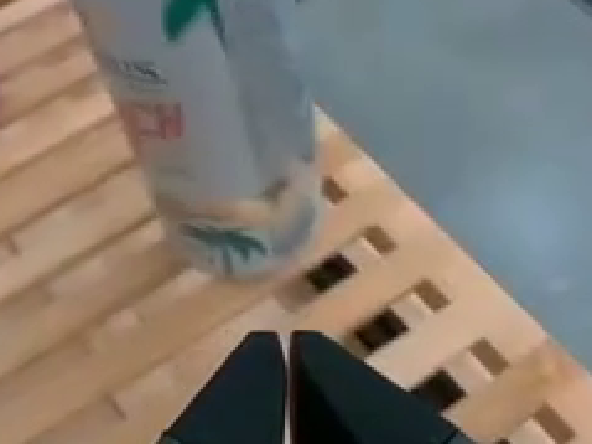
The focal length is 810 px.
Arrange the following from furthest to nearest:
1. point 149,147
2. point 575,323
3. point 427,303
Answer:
point 575,323 > point 427,303 > point 149,147

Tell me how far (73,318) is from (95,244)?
0.099ft

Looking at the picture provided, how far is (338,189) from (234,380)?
212 mm

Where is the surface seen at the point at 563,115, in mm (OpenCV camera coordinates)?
(509, -204, 1603)

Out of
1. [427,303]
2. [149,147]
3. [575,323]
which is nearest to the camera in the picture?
[149,147]

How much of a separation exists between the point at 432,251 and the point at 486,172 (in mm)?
1300

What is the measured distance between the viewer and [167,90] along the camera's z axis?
0.651ft

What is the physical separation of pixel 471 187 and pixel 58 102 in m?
1.256

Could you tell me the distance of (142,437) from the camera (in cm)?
24.5

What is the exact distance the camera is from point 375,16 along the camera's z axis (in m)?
1.808

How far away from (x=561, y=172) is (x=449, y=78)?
31.0 cm

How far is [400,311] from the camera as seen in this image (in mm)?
265

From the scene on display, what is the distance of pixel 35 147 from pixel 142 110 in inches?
4.90

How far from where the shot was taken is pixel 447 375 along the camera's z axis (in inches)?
9.90

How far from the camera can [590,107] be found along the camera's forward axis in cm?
161.1

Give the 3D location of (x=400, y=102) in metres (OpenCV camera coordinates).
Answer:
(0.204, -0.238, 1.650)

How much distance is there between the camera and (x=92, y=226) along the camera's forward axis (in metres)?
0.292

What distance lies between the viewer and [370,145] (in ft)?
5.196

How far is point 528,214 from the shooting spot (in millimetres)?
1471

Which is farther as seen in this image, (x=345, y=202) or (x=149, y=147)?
(x=345, y=202)

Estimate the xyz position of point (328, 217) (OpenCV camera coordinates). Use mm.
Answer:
(10, -2, 286)

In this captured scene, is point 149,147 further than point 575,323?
No
